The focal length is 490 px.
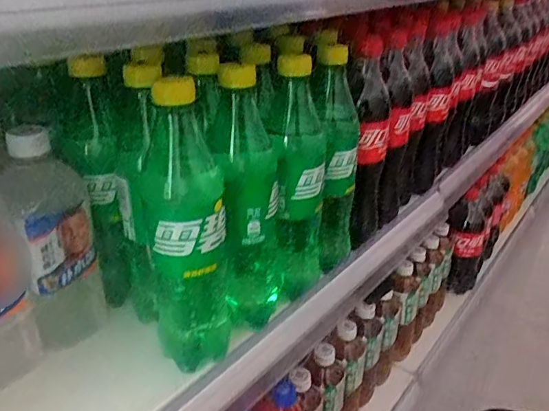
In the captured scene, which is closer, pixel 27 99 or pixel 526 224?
pixel 27 99

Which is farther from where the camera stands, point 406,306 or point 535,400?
point 535,400

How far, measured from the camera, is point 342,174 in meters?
0.501

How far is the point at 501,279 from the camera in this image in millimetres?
1448

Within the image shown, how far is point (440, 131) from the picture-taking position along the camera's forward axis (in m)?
0.731

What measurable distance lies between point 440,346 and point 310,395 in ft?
1.877

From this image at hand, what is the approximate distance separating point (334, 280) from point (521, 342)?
1.041 metres

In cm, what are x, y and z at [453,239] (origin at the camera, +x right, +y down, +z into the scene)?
(39.9, 7.6, 109.6)

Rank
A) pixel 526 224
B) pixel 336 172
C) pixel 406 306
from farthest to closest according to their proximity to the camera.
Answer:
pixel 526 224
pixel 406 306
pixel 336 172

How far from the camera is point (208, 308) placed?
0.436 metres

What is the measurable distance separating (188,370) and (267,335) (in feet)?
0.282

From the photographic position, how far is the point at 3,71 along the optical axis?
0.414m

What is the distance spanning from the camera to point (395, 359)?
0.972 metres

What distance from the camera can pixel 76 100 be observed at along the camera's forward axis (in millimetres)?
417

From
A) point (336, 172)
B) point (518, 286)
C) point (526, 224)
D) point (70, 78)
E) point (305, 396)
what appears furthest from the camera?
point (526, 224)

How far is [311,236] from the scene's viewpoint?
1.651 ft

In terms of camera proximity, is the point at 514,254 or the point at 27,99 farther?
the point at 514,254

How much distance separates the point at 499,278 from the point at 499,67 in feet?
2.514

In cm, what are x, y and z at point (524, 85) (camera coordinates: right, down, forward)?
(62.4, -30.0, 122.9)

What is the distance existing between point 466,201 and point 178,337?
0.904 metres

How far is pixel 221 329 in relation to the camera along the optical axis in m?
0.443

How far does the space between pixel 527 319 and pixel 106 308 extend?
132.3 cm

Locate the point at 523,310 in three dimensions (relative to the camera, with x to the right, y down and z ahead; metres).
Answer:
(0.729, 0.307, 1.440)
